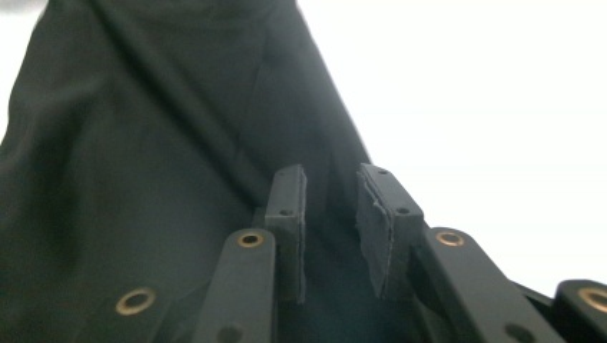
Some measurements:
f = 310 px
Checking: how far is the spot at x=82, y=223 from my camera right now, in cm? Around 14.0 cm.
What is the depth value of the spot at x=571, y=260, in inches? The spot at x=571, y=260 sits about 4.9 in away.
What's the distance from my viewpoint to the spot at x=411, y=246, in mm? The depth is 73 mm.
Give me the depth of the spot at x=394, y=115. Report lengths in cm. The camera is 17.1 cm from the spot at x=394, y=115.
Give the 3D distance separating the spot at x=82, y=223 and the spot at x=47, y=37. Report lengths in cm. About 12.8 cm apart.
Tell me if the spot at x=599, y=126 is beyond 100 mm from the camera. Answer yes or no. yes
